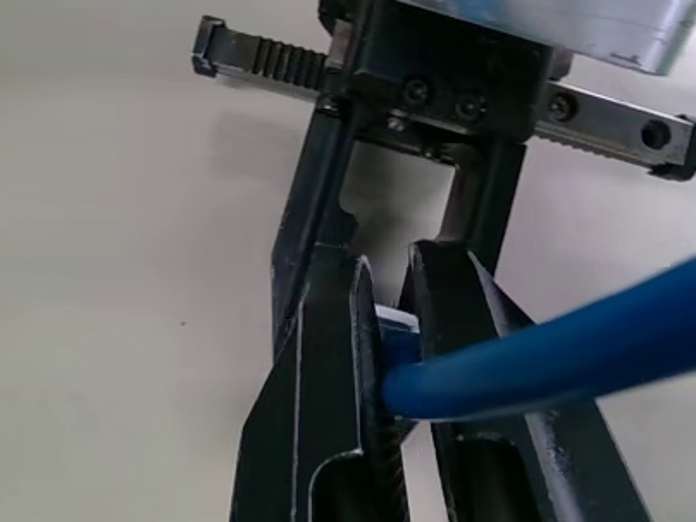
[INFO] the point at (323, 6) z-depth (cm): 13
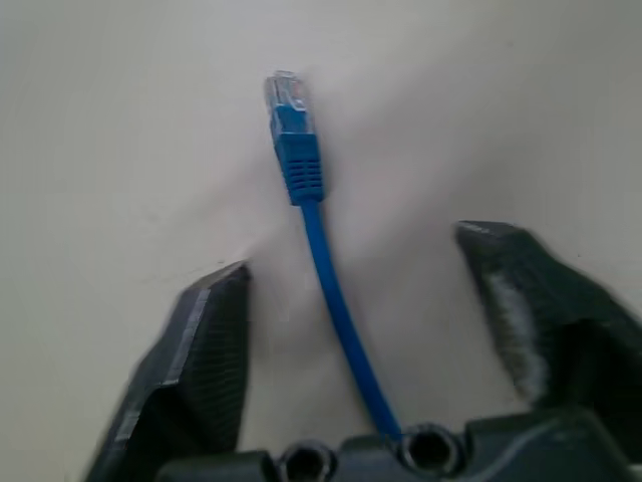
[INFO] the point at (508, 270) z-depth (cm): 7
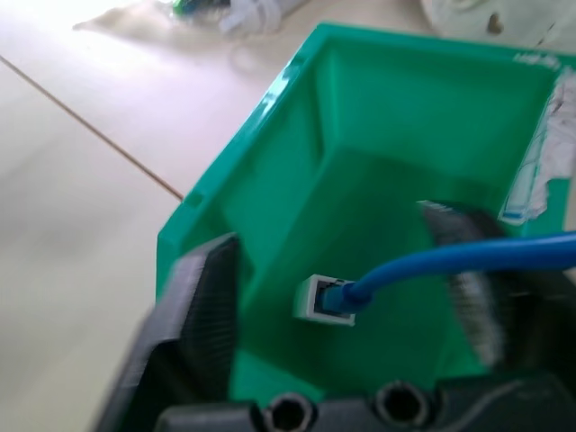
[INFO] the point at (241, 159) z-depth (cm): 17
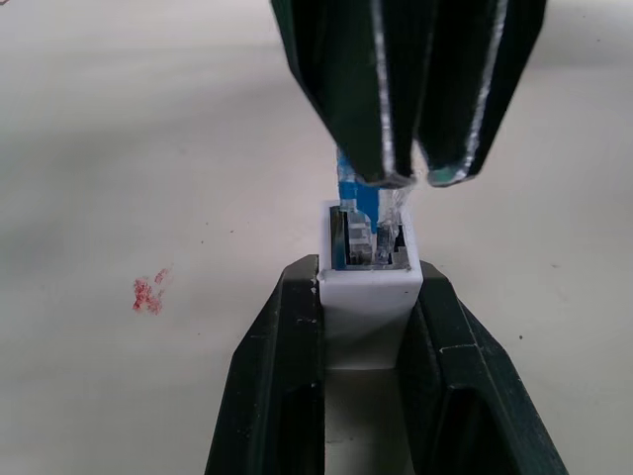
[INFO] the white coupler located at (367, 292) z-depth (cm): 7
